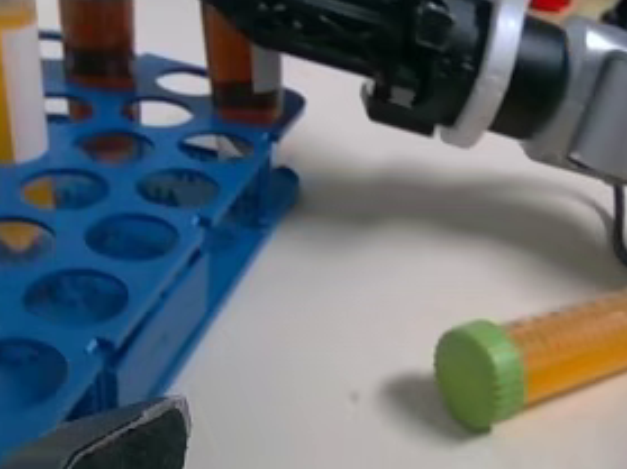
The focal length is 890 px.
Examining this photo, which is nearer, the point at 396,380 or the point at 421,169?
the point at 396,380

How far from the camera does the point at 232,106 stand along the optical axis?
0.357 metres

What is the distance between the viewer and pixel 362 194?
409mm

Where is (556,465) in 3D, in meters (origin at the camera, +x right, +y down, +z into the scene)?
(0.077, 0.073, 0.267)

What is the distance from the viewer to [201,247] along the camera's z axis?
294 millimetres

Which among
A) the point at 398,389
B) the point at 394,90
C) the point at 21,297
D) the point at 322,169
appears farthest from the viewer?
the point at 322,169

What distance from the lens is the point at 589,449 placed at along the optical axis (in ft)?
0.899

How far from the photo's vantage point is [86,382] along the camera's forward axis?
22.1 centimetres

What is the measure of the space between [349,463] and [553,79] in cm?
17.7

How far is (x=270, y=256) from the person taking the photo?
0.359 metres

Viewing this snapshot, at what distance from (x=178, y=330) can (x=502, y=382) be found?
0.342 ft

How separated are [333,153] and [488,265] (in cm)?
11.0

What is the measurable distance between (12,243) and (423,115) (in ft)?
0.525

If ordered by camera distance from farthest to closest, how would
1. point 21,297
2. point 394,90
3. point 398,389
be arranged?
point 394,90, point 398,389, point 21,297

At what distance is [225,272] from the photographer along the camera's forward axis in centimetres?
33.7

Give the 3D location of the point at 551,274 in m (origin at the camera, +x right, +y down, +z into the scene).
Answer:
(0.101, 0.017, 0.366)

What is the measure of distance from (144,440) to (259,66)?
0.275 meters

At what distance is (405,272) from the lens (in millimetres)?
358

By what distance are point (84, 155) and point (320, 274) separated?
0.097 meters

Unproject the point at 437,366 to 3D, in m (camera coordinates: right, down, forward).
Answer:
(0.041, 0.044, 0.287)

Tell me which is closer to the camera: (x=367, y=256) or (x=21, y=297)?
(x=21, y=297)

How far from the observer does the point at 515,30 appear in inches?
13.16

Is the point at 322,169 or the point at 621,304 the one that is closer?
the point at 621,304
